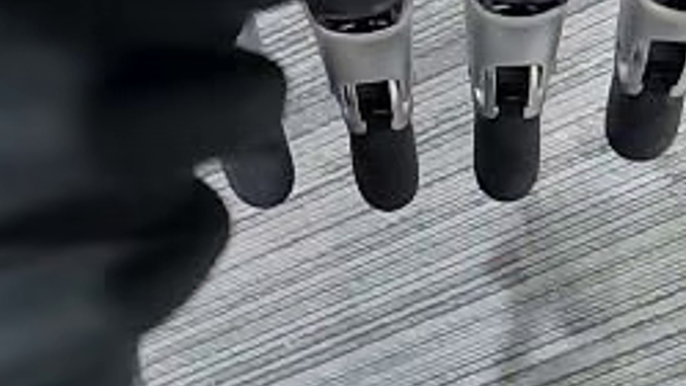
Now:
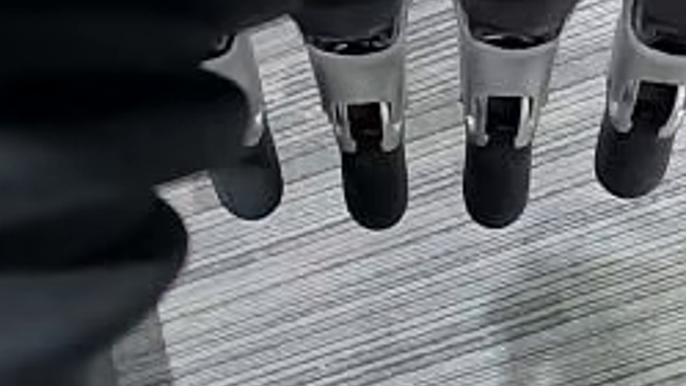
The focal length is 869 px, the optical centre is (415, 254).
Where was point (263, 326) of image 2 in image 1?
[225, 309]
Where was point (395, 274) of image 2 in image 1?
[352, 246]
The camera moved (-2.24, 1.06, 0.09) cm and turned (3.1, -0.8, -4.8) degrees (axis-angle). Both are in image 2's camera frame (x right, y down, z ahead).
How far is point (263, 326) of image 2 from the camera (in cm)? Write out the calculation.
In image 1: (225, 309)
Lens distortion: small
Corrected for the turn = (225, 309) rotated by (-3.1, 0.8, 4.8) degrees = (231, 340)
Parallax in x = 231 - 263 = -32 px
Pixels from centre = 231 - 415 = -184 px
Depth = (focal length · move right - pixels from centre · move ahead) / parallax = (869 · (-2.24) - (-184) · 0.09) / (-32) = (-1946.56 - (-16.56)) / (-32) = -1930 / (-32) = 60.3 cm
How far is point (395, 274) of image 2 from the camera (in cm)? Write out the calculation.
In image 1: (352, 246)
Lens distortion: small
Corrected for the turn = (352, 246) rotated by (-3.1, 0.8, 4.8) degrees = (363, 288)
Parallax in x = 363 - 395 = -32 px
Pixels from centre = 363 - 415 = -52 px
Depth = (focal length · move right - pixels from centre · move ahead) / parallax = (869 · (-2.24) - (-52) · 0.09) / (-32) = (-1946.56 - (-4.68)) / (-32) = -1941.88 / (-32) = 60.7 cm
